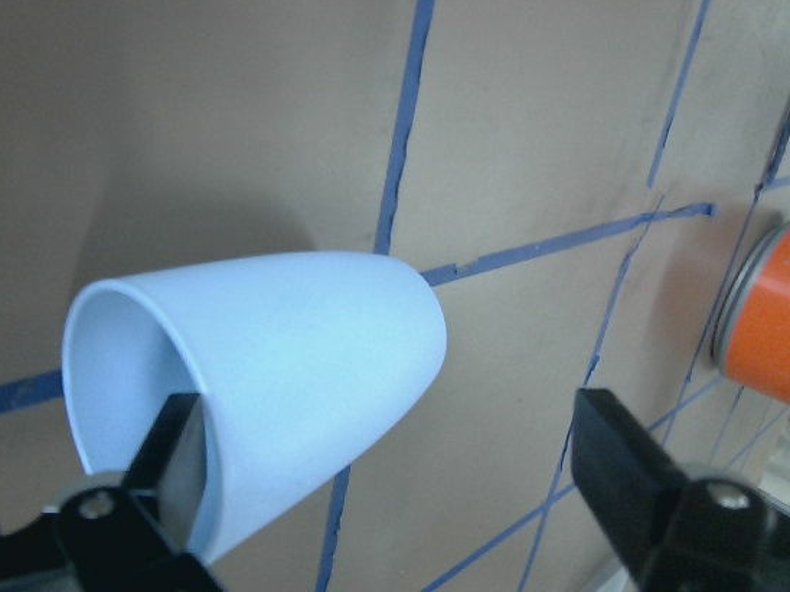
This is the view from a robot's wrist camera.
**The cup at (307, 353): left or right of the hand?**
left

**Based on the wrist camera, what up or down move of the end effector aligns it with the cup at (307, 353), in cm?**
0.8 up

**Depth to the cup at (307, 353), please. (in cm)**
17.1

